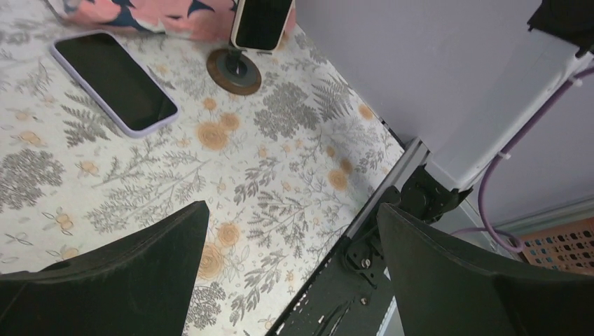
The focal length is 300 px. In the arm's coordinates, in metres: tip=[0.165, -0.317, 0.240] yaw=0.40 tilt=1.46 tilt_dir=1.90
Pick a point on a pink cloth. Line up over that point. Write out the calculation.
Pink cloth: pixel (192, 19)
Going straight down, the gripper lands at: (181, 289)
Offset right in the image: about -0.072 m (measured parallel to the ground, though from here the point appears right of the landing spot)
Offset up in the image: about 0.366 m
Image right, in the arm's axes = (cos(yaw), sin(yaw)) = (cos(0.40), sin(0.40)) = (0.921, 0.389)
Image up, in the arm's axes = (-sin(yaw), cos(yaw)) = (-0.389, 0.921)
Move = offset right * image right + offset up * image up = -0.072 * (0.921, 0.389) + 0.366 * (-0.389, 0.921) = (-0.209, 0.309) m
New position = tip + move = (0.165, -0.317) + (-0.209, 0.309) = (-0.044, -0.008) m
Length of the move = sqrt((-0.209)^2 + 0.309^2) = 0.373 m
Lined up to begin with (within 0.02 m)? 0.373 >= 0.02, so no
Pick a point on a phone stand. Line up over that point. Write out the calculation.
Phone stand: pixel (234, 71)
Going straight down, the gripper lands at: (181, 289)
Offset right in the image: about 0.010 m
Offset up in the image: about 0.335 m
Image right, in the arm's axes = (cos(yaw), sin(yaw)) = (cos(0.40), sin(0.40)) = (0.921, 0.389)
Image up, in the arm's axes = (-sin(yaw), cos(yaw)) = (-0.389, 0.921)
Move = offset right * image right + offset up * image up = 0.010 * (0.921, 0.389) + 0.335 * (-0.389, 0.921) = (-0.121, 0.312) m
New position = tip + move = (0.165, -0.317) + (-0.121, 0.312) = (0.044, -0.005) m
Length of the move = sqrt((-0.121)^2 + 0.312^2) = 0.335 m
Lined up to begin with (within 0.02 m)? 0.335 >= 0.02, so no
